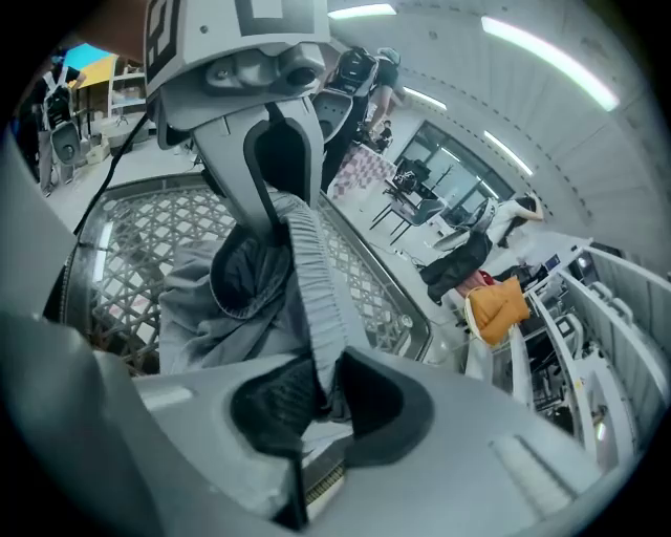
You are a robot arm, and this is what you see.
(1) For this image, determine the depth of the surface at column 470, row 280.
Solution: roughly 1.55 metres
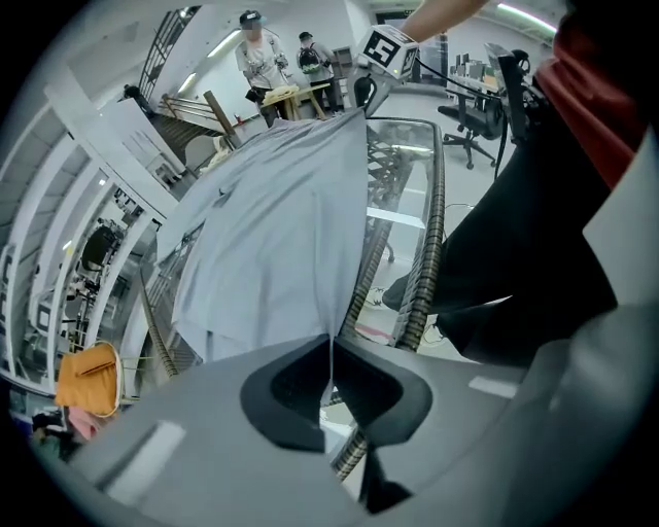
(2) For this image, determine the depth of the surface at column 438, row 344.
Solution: roughly 0.58 metres
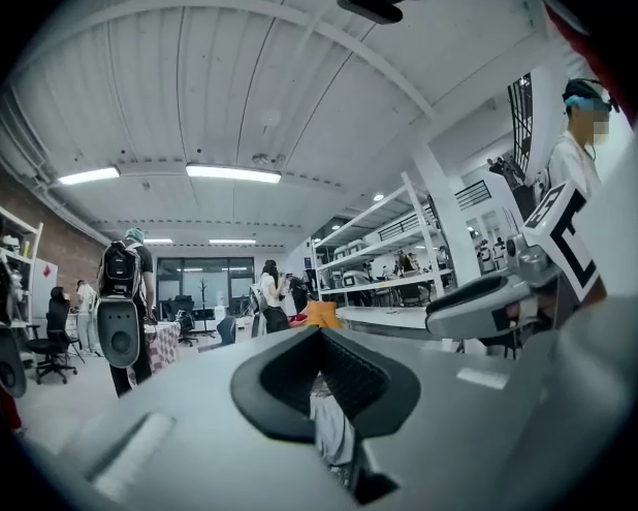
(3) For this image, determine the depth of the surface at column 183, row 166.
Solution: roughly 1.54 metres
